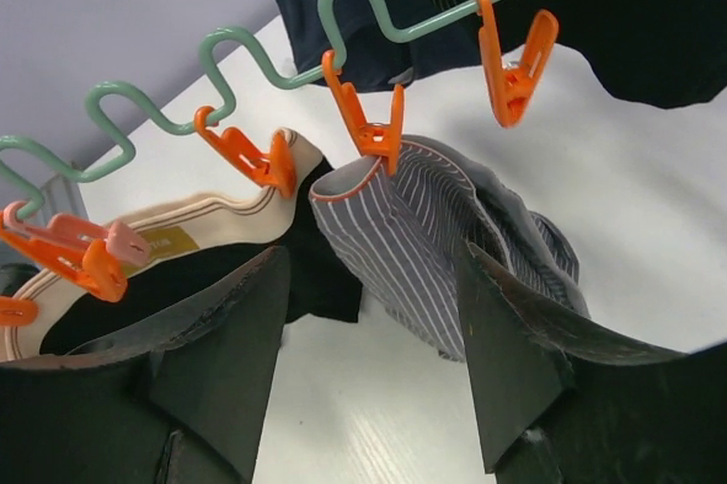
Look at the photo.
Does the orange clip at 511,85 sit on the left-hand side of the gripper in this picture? No
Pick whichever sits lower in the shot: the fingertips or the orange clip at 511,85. The fingertips
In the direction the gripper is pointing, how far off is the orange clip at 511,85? 0.091 metres
